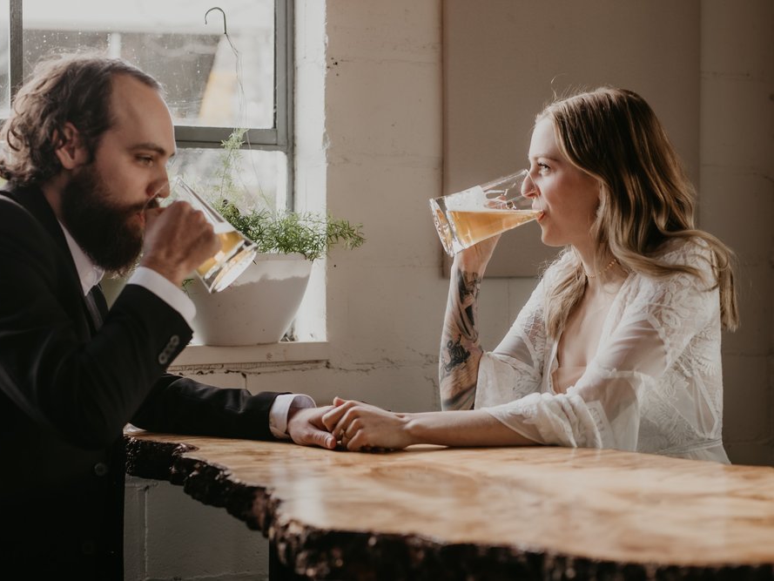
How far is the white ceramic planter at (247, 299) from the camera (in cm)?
233.8
